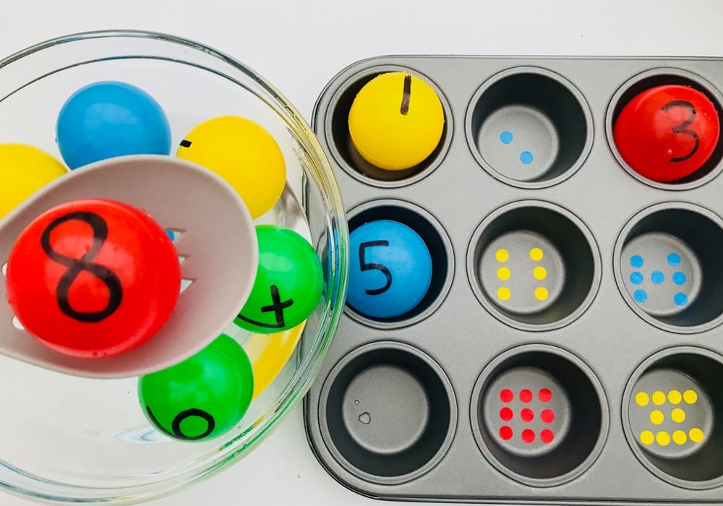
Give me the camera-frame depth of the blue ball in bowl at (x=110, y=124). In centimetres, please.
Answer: 37
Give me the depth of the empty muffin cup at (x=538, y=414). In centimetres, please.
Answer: 45
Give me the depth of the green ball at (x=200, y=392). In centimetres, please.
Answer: 36
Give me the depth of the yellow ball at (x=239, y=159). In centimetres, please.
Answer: 37
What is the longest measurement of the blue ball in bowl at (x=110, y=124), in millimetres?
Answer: 52
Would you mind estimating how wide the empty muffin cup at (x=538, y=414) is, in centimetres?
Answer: 8
